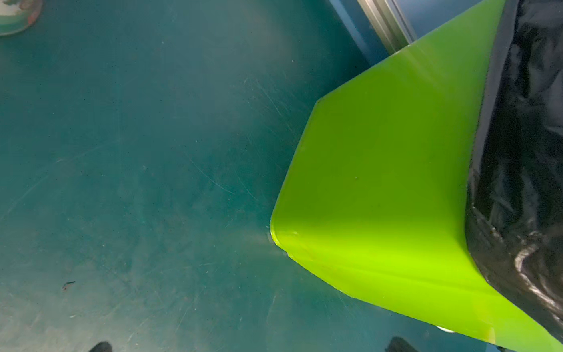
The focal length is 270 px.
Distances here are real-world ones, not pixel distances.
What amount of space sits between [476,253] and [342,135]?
6.78 inches

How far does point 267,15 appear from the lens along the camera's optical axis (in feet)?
1.22

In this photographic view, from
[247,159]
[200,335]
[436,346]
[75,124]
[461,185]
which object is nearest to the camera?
[461,185]

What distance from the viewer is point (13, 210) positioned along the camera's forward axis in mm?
181

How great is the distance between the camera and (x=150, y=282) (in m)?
0.24

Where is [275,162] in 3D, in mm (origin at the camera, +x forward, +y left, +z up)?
(351, 11, 14)

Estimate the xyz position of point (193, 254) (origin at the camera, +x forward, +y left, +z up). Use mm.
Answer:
(267, 92, -77)

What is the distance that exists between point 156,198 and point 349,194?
184 mm

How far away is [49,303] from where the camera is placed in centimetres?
18.7

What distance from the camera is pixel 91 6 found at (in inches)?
9.28

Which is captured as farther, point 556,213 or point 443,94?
point 443,94

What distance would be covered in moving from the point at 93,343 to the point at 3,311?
7.0 centimetres

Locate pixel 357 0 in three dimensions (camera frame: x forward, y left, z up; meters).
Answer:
(0.389, -0.097, 0.215)

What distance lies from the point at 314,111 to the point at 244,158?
5.11 inches

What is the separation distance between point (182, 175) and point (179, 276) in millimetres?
96

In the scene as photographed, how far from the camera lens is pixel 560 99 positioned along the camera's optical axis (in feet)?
0.53

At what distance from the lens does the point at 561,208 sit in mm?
141

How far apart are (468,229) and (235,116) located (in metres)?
0.24

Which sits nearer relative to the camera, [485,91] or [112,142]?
[485,91]

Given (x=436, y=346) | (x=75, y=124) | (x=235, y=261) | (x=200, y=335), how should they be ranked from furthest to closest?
(x=436, y=346)
(x=235, y=261)
(x=200, y=335)
(x=75, y=124)

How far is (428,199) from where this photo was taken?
19.5 centimetres

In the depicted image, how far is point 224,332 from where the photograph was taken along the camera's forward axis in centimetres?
27.9

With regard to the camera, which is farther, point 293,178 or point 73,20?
point 293,178
